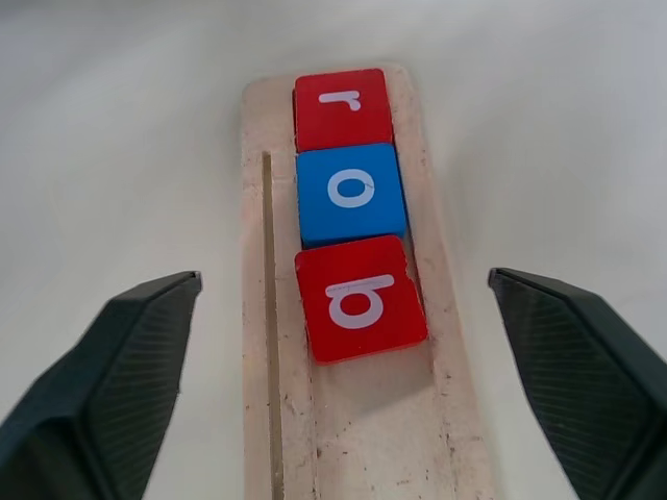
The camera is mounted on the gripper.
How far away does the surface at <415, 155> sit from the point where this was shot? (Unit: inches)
5.5 in
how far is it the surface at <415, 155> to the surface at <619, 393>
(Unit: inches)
3.8 in
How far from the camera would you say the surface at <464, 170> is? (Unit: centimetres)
14.0 cm
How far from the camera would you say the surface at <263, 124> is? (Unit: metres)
0.149 m
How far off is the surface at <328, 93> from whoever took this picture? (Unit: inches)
5.7 in
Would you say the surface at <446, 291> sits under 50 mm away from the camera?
no
